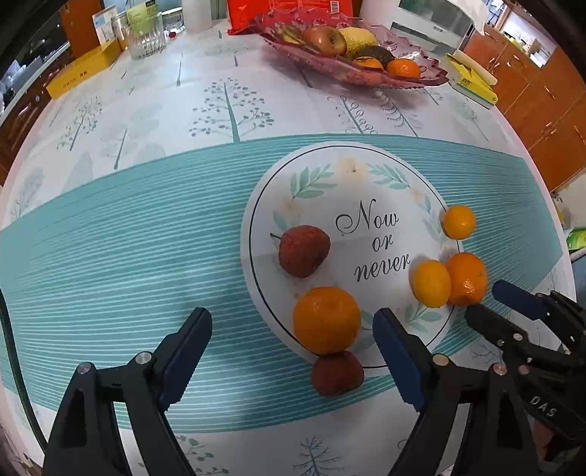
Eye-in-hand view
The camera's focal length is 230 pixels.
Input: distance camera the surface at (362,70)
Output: 169 millimeters
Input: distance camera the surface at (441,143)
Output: 242 millimeters
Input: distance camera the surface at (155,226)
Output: 161 millimeters
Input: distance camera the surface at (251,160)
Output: 191 millimeters
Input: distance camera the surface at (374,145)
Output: 217 millimeters
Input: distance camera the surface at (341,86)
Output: 255 millimeters
